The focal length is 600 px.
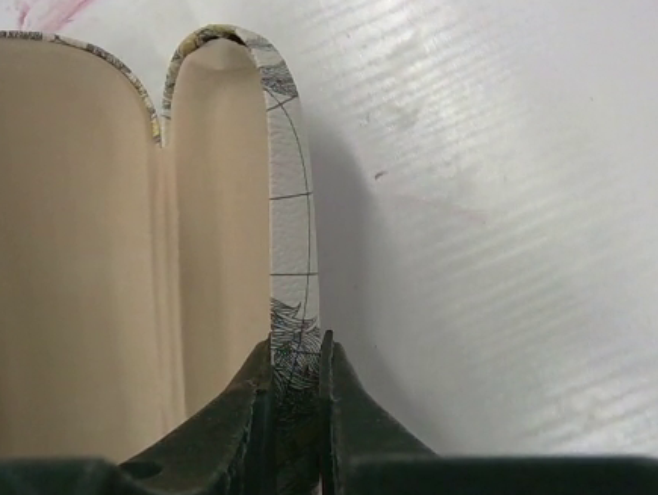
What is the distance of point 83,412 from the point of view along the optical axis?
0.164m

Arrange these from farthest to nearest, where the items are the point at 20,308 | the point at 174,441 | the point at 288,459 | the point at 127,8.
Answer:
the point at 127,8
the point at 20,308
the point at 288,459
the point at 174,441

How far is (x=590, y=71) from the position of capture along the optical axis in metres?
0.158

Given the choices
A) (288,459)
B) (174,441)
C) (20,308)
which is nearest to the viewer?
(174,441)

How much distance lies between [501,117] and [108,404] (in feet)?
0.452

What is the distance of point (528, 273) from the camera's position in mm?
163

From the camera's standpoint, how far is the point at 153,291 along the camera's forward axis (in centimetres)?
17.6

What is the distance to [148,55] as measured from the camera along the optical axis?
0.187m

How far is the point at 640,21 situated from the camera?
15.5 cm

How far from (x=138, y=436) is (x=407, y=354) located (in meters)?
0.085

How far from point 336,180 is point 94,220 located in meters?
0.069

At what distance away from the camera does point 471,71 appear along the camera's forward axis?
0.541 feet

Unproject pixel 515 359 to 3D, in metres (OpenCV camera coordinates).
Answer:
(0.052, 0.031, 0.164)

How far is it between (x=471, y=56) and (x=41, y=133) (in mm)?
115

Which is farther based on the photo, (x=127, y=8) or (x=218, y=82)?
(x=127, y=8)

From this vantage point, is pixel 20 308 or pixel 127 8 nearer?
pixel 20 308

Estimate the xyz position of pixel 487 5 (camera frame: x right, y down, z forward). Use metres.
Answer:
(0.043, -0.065, 0.163)

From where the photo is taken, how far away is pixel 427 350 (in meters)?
0.170

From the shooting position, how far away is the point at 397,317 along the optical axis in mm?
171

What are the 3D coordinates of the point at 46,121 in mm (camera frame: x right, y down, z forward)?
(-72, -32, 152)

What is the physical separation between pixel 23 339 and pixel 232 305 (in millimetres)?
54

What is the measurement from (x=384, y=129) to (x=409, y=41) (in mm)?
25

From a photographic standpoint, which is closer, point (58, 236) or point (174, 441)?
point (174, 441)
